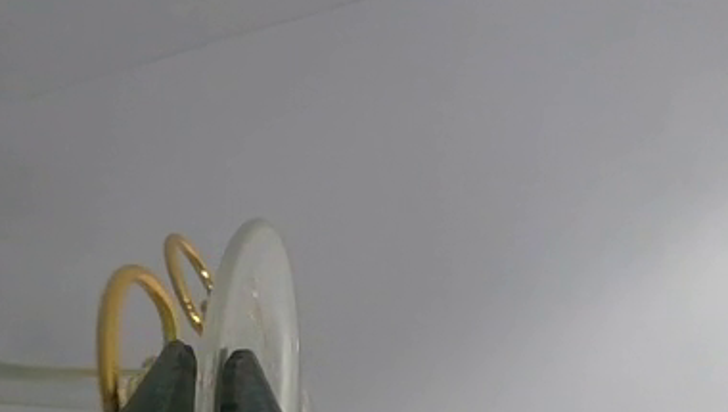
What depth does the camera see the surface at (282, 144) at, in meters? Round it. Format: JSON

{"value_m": 0.67}

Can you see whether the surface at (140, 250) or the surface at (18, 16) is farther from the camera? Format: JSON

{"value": "surface at (140, 250)"}

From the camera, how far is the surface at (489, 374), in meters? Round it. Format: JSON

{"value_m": 0.67}

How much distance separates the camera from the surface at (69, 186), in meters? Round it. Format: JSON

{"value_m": 0.68}

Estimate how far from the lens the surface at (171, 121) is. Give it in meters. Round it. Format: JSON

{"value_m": 0.67}

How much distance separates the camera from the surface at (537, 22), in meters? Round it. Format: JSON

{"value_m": 0.66}

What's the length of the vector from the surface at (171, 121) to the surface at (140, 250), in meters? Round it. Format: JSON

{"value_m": 0.11}

